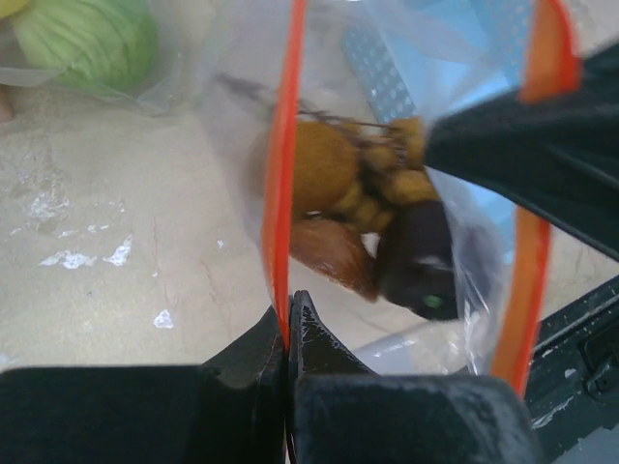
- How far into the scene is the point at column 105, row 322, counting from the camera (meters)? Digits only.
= 0.324
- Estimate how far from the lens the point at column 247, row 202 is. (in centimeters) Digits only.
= 36.7
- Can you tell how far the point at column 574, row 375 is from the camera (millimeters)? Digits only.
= 452
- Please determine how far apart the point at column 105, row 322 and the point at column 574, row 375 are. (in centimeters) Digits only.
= 52.3
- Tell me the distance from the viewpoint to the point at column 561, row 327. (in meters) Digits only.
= 0.460
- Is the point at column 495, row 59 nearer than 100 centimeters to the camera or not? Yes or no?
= yes
